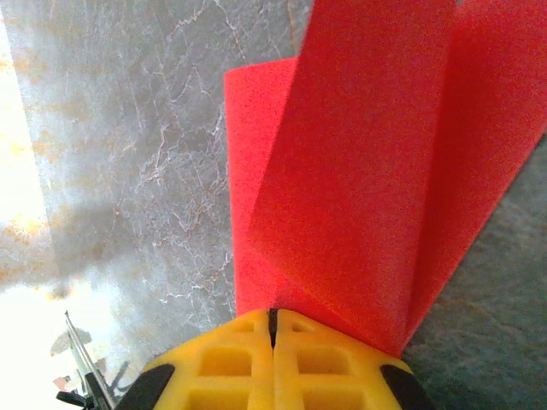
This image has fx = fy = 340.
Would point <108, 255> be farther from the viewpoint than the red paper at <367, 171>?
yes
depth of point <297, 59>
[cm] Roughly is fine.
7 cm
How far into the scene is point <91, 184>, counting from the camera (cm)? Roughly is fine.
25 cm
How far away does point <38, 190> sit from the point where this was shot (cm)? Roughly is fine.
59 cm
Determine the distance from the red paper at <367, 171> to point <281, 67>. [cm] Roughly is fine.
3 cm
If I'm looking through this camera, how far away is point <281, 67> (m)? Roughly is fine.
0.08 m
